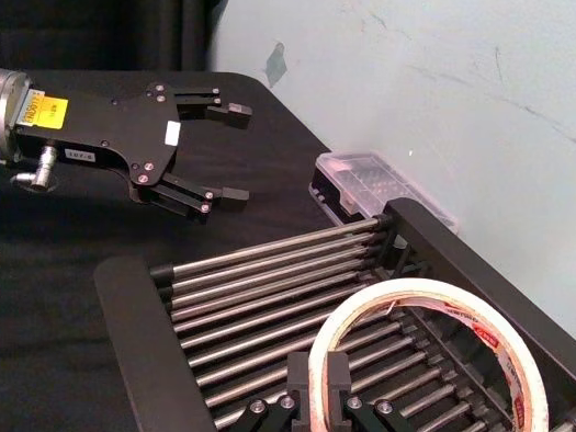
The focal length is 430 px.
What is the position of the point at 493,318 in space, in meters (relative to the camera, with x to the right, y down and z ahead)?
(0.086, 0.043, 0.176)

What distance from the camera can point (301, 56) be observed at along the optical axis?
673 mm

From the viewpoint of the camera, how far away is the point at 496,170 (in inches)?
15.63

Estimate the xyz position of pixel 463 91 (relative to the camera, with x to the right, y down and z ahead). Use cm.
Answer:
(17.1, -12.1, 41.9)

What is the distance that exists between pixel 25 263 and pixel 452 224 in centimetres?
39.6

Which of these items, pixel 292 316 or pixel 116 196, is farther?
pixel 116 196

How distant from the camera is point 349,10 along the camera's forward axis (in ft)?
1.821

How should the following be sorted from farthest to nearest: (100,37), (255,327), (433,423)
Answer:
1. (100,37)
2. (255,327)
3. (433,423)

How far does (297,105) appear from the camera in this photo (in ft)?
2.311

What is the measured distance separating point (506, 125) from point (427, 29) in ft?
0.459

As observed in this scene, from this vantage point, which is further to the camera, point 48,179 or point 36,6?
point 36,6

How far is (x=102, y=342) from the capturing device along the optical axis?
0.317 meters

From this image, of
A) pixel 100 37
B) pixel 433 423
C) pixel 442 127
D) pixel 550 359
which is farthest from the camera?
pixel 100 37

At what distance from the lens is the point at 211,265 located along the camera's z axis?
0.969 feet

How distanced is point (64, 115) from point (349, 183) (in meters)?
0.278

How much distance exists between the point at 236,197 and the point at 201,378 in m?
0.125

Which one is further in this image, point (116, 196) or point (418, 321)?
point (116, 196)

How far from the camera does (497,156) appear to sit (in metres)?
0.394

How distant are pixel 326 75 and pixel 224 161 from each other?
20.3cm

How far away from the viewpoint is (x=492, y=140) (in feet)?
1.302

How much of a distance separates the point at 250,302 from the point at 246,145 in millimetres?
294

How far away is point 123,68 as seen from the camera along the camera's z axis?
0.923 meters

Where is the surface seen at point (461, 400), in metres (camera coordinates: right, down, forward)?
(0.132, 0.141, 0.318)
